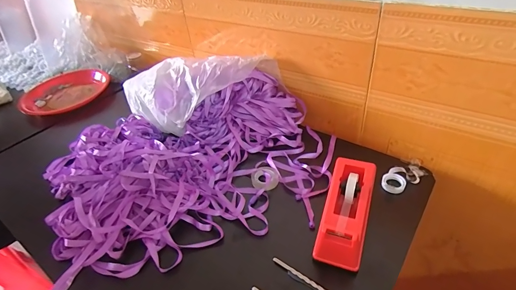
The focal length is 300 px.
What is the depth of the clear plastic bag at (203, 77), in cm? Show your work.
Opposite edges: (150, 122), (268, 56)
Actual size: about 29.1 cm
Size in pixels = sqrt((268 - 150)^2 + (122 - 56)^2) = 135 px
Distance from the camera = focal length * actual size / size in pixels = 300 * 29.1 / 135 = 64.7 cm
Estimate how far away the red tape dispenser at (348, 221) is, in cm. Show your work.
Opposite edges: (354, 159), (335, 266)
Actual size: about 15.6 cm
Size in pixels = sqrt((354 - 335)^2 + (266 - 159)^2) = 109 px
Distance from the camera = focal length * actual size / size in pixels = 300 * 15.6 / 109 = 42.9 cm
